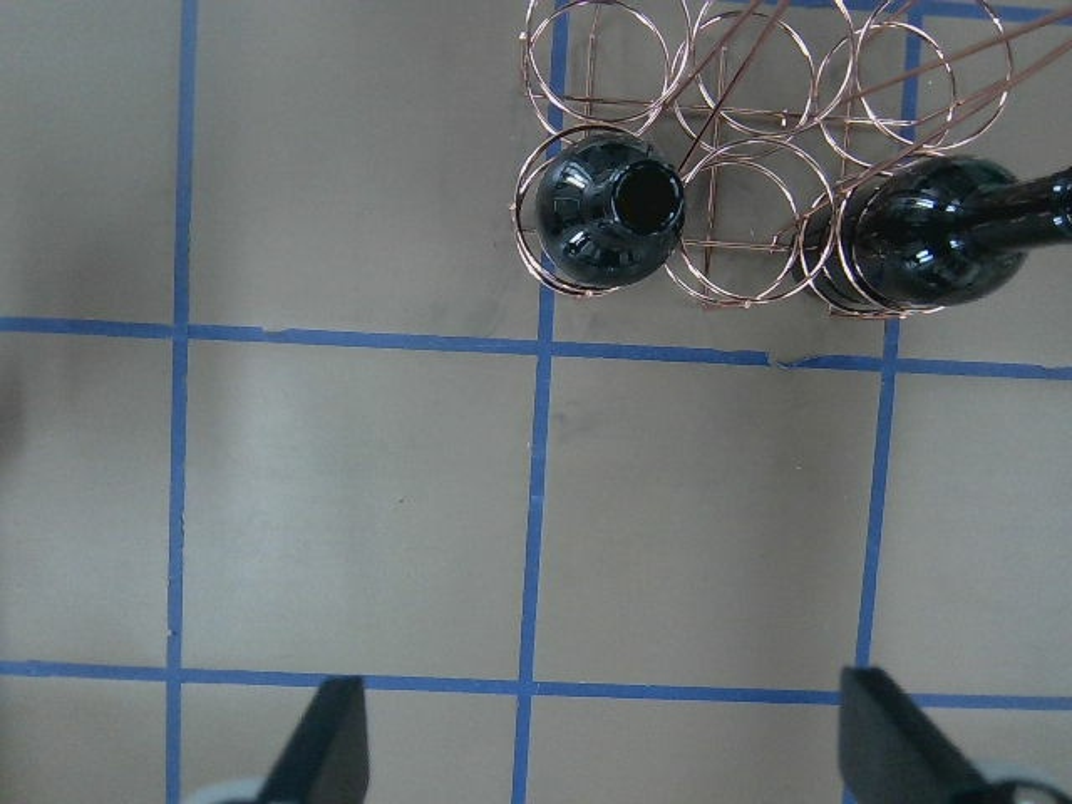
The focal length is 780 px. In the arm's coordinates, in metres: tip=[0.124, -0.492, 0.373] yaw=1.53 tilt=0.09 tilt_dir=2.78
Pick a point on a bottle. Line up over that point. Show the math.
Bottle: at (608, 196)
Where the gripper would land: (543, 473)
Gap right in the picture ≈ 0.019 m
Gap up in the picture ≈ 0.128 m
Picture right, in the arm's axes = (cos(yaw), sin(yaw)) = (cos(1.53), sin(1.53)) = (0.041, 0.999)
Picture up, in the arm's axes = (-sin(yaw), cos(yaw)) = (-0.999, 0.041)
Move = gap right * picture right + gap up * picture up = 0.019 * (0.041, 0.999) + 0.128 * (-0.999, 0.041) = (-0.127, 0.024) m
New position = tip + move = (0.124, -0.492) + (-0.127, 0.024) = (-0.003, -0.468) m
Distance to move = sqrt((-0.127)^2 + 0.024^2) = 0.129 m
Lined up before the move (within 0.02 m)? 0.129 >= 0.02, so no
